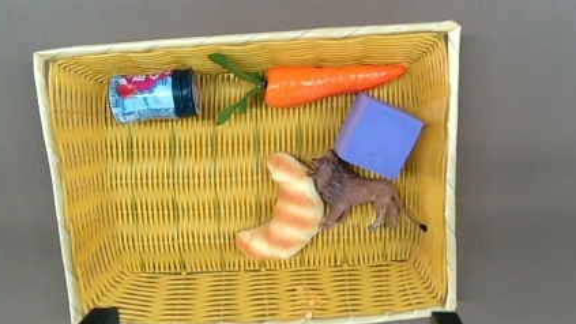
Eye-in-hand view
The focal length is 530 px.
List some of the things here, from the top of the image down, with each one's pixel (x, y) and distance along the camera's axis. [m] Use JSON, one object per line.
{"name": "orange carrot", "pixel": [288, 86], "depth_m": 0.505}
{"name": "blue cylindrical container", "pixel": [165, 94], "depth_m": 0.493}
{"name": "purple block", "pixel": [376, 136], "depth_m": 0.494}
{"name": "brown lion figurine", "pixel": [335, 181], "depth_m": 0.531}
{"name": "croissant", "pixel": [298, 210], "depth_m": 0.535}

